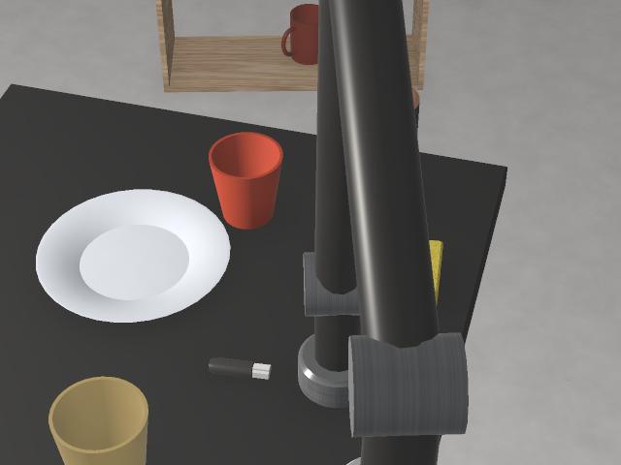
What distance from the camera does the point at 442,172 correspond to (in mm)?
1413

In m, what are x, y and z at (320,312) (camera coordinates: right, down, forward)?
(0.008, 0.066, 1.103)

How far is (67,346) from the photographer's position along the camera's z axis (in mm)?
1231

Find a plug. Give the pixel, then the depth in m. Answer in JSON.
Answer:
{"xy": [239, 368], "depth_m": 1.195}

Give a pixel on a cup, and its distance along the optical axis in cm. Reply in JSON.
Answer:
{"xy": [246, 194], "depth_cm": 130.7}

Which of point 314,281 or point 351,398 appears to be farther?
point 314,281

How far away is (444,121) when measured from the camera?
282.2cm

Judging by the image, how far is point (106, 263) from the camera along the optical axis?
4.288 ft

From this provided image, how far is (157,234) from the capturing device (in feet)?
4.38

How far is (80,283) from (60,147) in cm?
22.0

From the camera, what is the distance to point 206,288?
4.151 feet

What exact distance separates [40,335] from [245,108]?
65.30 inches

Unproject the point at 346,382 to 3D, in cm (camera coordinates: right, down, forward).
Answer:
(3.1, 12.9, 115.4)

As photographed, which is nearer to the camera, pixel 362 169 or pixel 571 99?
pixel 362 169

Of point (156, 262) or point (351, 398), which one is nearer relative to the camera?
point (351, 398)

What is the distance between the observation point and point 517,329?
2.38 metres

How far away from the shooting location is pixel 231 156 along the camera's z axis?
1350mm

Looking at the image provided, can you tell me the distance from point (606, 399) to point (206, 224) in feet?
3.75

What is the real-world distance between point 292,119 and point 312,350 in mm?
1685
